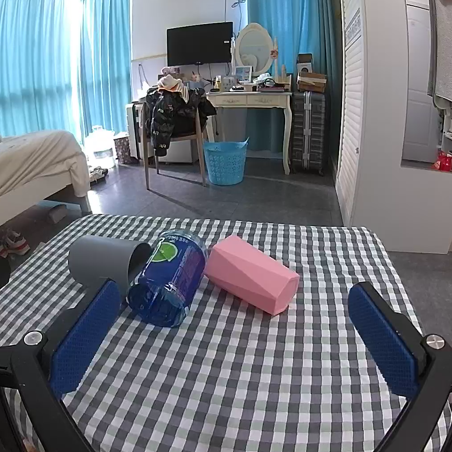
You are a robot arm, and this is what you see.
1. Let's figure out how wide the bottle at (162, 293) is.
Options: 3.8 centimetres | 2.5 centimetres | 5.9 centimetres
5.9 centimetres
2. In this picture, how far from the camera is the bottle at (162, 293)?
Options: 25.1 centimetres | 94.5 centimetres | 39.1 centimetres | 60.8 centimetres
25.1 centimetres
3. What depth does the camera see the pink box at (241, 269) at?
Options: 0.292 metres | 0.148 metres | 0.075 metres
0.292 metres
